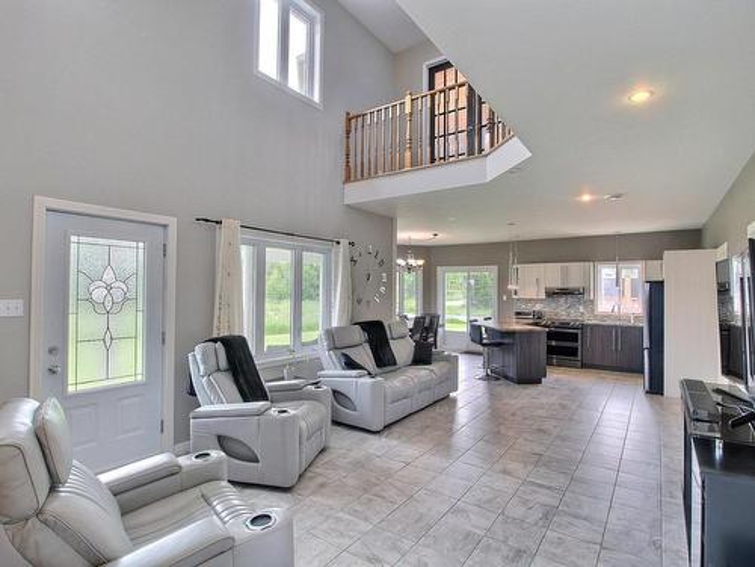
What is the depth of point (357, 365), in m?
4.844
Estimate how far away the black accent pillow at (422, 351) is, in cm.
592.6
